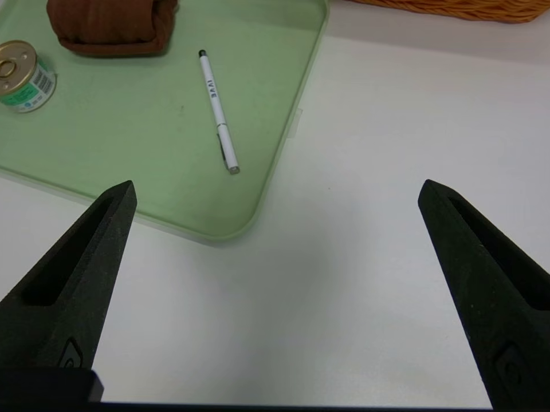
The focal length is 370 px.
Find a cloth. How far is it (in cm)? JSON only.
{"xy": [102, 27], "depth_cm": 35.0}
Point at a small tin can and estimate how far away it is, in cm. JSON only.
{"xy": [15, 78], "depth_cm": 36.0}
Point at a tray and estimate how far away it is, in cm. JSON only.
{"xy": [122, 127], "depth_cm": 35.8}
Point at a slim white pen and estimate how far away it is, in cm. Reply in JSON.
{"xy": [224, 136], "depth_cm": 32.5}
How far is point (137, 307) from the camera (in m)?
0.301
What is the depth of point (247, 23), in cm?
37.1
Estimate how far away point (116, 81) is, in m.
0.378
